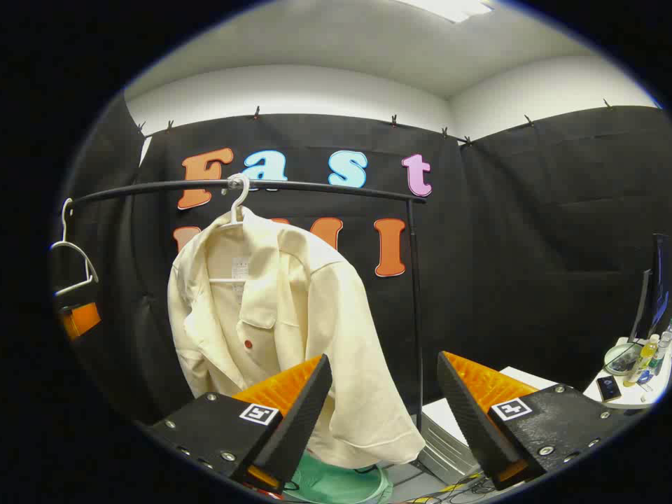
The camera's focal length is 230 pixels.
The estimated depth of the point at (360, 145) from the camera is 1097 millimeters.
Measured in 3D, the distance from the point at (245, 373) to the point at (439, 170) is 1455 millimeters.
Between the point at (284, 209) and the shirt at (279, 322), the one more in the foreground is the shirt at (279, 322).
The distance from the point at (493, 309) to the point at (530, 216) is 693 millimeters.
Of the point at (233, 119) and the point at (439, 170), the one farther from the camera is the point at (439, 170).
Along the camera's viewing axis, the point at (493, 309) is 1085 millimeters out.
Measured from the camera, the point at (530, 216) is 855 millimeters away.
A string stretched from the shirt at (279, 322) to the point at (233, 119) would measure 1286 millimeters.
